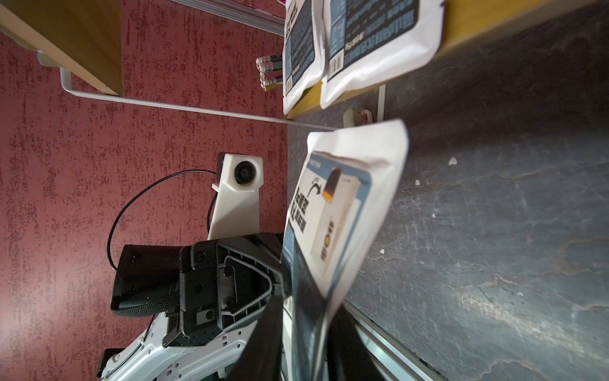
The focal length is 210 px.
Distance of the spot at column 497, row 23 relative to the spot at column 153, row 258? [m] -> ~0.285 meters
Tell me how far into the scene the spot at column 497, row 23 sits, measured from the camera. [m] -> ~0.076 meters
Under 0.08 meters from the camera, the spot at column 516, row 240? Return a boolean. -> false
